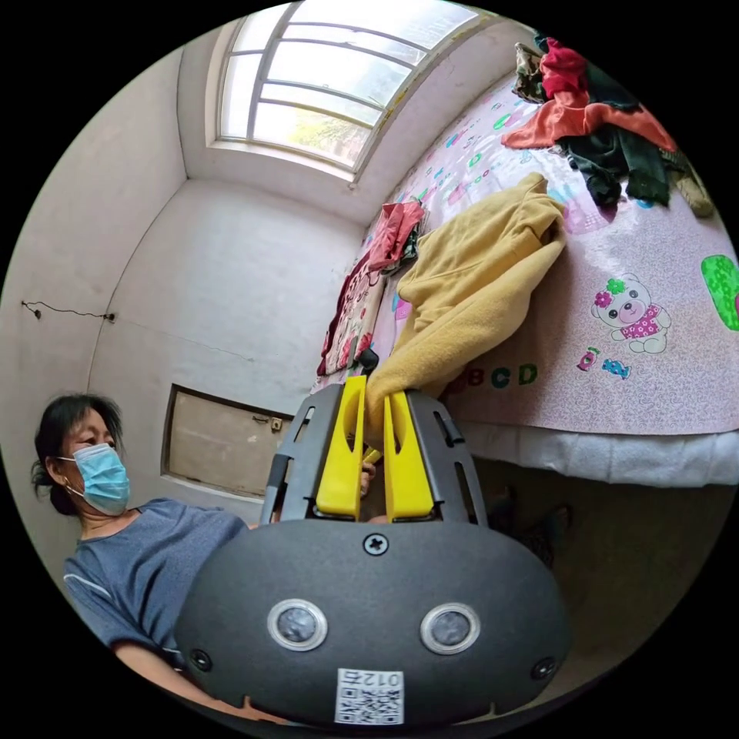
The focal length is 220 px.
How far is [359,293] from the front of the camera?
1945 millimetres

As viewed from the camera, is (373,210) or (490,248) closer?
(490,248)

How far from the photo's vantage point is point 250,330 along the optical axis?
2338 millimetres

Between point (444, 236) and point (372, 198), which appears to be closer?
point (444, 236)

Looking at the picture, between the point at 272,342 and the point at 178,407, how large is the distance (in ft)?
4.735

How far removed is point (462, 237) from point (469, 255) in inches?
3.65

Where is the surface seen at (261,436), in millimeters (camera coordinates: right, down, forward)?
(-1344, 731, 2394)

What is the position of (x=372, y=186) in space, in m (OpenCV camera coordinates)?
(0.019, -2.619, 2.308)

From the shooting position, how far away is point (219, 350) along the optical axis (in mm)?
2173

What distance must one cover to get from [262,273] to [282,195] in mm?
1520

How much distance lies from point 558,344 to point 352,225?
3.631 meters

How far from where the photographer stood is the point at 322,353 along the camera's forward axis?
8.272 feet

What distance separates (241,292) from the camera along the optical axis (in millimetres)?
2293

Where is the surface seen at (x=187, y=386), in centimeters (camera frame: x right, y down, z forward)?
(-214.8, 11.3, 198.6)

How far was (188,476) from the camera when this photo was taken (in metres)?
1.928

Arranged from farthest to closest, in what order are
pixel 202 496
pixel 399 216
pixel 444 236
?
pixel 202 496 > pixel 399 216 > pixel 444 236

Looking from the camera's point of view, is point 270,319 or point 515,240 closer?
point 515,240

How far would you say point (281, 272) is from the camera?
8.245 feet

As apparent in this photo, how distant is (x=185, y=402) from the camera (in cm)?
200.1

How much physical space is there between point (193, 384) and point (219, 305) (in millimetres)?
1001

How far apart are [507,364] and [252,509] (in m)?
3.036

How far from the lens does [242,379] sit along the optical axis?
89.70 inches

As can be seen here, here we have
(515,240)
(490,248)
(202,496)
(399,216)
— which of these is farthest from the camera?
(202,496)
